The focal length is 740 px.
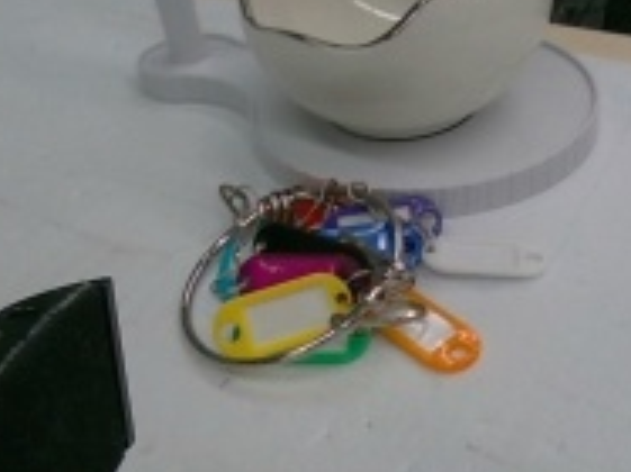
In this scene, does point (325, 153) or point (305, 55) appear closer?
point (305, 55)

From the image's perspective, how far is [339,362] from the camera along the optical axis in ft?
0.80

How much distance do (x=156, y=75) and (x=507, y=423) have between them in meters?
0.28

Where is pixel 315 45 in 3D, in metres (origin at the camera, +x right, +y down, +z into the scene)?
(0.001, -0.071, 0.281)

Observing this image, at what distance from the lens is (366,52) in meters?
0.27

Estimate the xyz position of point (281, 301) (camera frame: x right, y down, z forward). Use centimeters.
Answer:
(-1.1, 2.2, 25.0)

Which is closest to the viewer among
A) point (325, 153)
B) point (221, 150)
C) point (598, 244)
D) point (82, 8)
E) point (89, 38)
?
point (598, 244)

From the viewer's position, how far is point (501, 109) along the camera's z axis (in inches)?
13.19

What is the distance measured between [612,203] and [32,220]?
251mm

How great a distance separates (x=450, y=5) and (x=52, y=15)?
14.56 inches

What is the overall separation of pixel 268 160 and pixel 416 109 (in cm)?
7.8

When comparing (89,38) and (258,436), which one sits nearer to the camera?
(258,436)

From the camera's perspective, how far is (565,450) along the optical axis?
0.20 meters

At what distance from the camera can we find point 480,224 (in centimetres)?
29.3

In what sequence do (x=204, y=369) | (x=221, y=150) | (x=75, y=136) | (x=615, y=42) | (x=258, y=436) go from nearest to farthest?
(x=258, y=436)
(x=204, y=369)
(x=221, y=150)
(x=75, y=136)
(x=615, y=42)

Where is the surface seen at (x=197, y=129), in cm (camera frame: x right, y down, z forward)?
(-5.8, -5.4, 38.5)

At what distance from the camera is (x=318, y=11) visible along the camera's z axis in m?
0.36

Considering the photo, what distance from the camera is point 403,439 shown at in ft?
0.71

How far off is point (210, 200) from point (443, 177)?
10.4 centimetres

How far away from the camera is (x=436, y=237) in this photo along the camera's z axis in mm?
286

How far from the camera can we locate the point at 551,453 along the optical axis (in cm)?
20.4

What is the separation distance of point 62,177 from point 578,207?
23.9 centimetres

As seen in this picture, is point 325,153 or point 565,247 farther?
point 325,153
